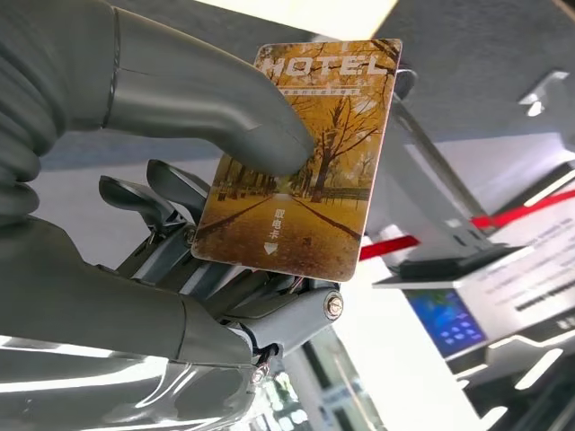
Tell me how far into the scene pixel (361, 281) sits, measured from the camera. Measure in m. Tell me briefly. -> Close to 3.6 meters.
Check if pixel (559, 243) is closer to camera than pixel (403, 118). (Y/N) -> N
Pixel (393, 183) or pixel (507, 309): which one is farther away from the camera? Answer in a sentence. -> Pixel (507, 309) sits farther back.
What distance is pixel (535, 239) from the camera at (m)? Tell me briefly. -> About 6.9 meters.
